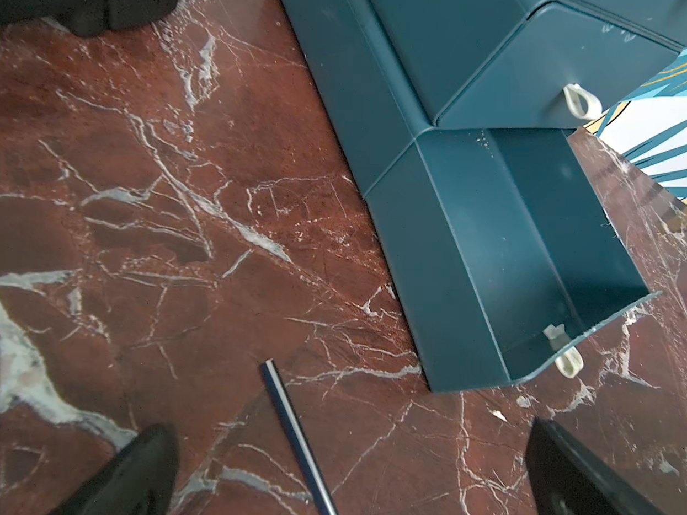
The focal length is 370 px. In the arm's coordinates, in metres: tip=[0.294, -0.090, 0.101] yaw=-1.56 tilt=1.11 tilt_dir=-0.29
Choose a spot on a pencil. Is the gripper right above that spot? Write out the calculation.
Pencil: pixel (304, 448)
Where the gripper would land: (244, 452)
Offset right in the image ≈ 0.025 m
Offset up in the image ≈ 0.002 m
Image right, in the arm's axes = (cos(yaw), sin(yaw)) = (cos(-1.56), sin(-1.56)) = (0.011, -1.000)
Image up, in the arm's axes = (-sin(yaw), cos(yaw)) = (1.000, 0.011)
Move = offset right * image right + offset up * image up = 0.025 * (0.011, -1.000) + 0.002 * (1.000, 0.011) = (0.002, -0.025) m
Target = tip + move = (0.294, -0.090) + (0.002, -0.025) = (0.296, -0.115) m
Distance to move = sqrt(0.002^2 + (-0.025)^2) = 0.025 m
Lined up (within 0.02 m)? 0.025 >= 0.02, so no
